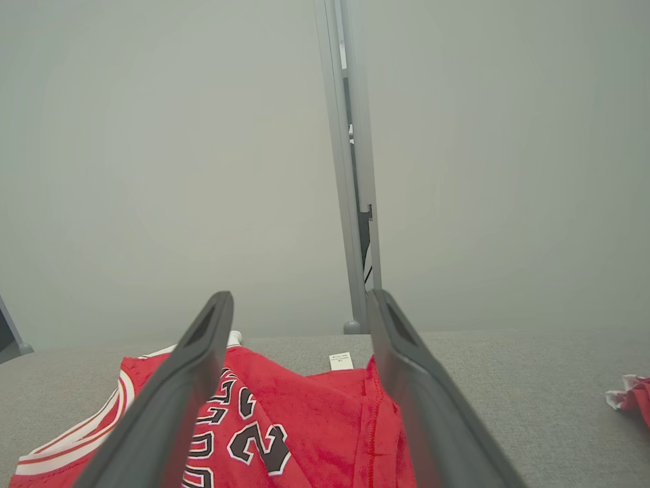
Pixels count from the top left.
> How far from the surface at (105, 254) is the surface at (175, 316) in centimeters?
approx. 22.0 centimeters
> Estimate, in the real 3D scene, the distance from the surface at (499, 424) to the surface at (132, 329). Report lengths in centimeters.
approx. 83.8 centimeters
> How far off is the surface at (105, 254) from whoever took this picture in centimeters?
approx. 76.1 centimeters
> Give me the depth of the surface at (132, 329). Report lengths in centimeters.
approx. 81.2 centimeters
